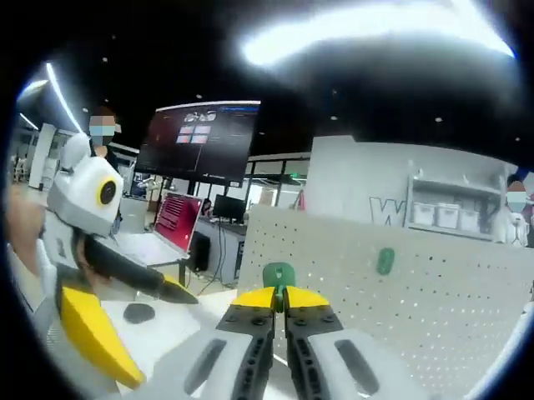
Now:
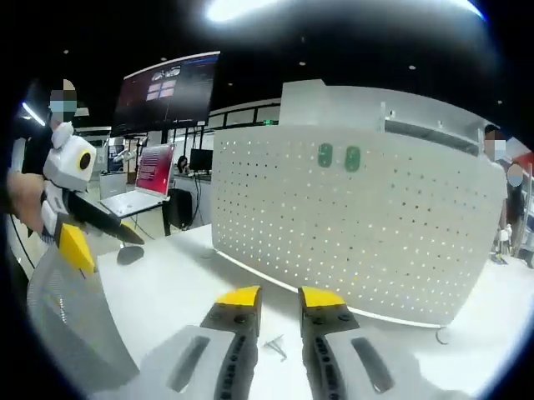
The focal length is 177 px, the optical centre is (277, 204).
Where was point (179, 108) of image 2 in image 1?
[211, 160]
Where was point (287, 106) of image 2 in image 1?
[316, 162]
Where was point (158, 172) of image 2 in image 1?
[181, 225]
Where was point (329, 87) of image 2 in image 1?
[359, 144]
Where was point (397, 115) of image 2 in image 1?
[425, 173]
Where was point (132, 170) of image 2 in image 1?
[154, 199]
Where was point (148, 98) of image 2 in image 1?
[178, 140]
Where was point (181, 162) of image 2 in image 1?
[205, 204]
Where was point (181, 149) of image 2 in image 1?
[206, 193]
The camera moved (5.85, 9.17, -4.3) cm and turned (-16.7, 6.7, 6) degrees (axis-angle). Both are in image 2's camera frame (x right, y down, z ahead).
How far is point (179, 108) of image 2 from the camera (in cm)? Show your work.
Match in image 1: (211, 160)
Lens distortion: too large to triangulate
Depth by eye ≈ 54.9 cm
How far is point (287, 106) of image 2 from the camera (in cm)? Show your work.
Match in image 1: (316, 162)
Lens distortion: too large to triangulate
Depth by eye ≈ 278.5 cm
